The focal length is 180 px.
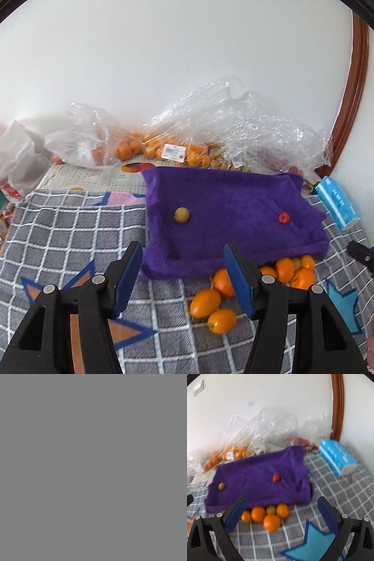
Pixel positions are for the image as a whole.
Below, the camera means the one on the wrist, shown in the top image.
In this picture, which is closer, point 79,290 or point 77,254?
point 79,290

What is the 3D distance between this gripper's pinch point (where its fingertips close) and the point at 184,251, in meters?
0.123

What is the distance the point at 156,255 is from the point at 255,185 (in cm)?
28.7

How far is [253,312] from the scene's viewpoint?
0.185 feet

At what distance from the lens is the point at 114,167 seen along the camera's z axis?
1.224 feet

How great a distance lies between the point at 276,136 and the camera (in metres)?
0.370

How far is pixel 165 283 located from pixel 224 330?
0.097 metres

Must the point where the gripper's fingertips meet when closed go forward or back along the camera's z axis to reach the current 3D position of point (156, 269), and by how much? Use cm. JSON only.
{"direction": "forward", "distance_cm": 6.6}

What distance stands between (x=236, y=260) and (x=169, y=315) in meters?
0.149

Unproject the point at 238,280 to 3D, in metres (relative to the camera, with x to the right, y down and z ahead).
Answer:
(0.026, 0.047, 0.077)

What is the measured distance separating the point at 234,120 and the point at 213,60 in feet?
0.573

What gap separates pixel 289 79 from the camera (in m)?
0.403

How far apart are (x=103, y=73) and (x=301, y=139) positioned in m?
0.490

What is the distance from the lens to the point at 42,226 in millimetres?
218

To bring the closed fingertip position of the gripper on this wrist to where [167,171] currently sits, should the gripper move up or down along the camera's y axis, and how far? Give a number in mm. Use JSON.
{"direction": "up", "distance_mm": 74}

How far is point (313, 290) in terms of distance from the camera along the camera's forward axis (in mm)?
55

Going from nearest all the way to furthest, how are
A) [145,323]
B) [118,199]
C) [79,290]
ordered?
[79,290] → [145,323] → [118,199]

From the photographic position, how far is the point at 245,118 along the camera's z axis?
404mm

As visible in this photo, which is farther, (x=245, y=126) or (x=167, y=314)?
(x=245, y=126)

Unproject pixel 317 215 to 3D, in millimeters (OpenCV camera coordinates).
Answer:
(280, 55, 298)

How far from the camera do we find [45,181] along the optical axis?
30.8cm

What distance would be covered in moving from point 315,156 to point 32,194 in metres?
0.775

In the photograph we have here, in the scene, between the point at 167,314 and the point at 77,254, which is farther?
the point at 77,254

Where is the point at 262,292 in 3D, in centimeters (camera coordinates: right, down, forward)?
(3.5, 4.7, 6.5)

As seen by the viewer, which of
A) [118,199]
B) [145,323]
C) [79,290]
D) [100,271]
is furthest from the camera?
[118,199]

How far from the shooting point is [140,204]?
301 millimetres

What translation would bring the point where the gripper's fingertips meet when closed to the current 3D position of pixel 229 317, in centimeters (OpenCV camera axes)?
(5.2, 9.8, 2.5)
